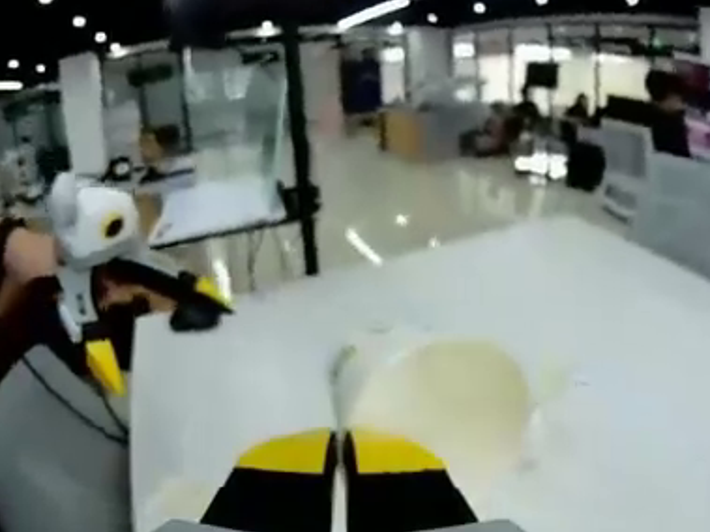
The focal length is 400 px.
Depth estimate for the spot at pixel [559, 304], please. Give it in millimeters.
Approximately 688 mm.
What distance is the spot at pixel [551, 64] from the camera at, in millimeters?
The camera is 3795 mm from the spot at pixel [551, 64].
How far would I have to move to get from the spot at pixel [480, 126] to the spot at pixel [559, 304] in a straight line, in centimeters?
Close to 507.4 cm.
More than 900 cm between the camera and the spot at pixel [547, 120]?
Nope.
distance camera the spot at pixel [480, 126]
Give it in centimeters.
It's about 513.8 cm away.
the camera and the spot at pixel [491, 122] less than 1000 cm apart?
Yep.
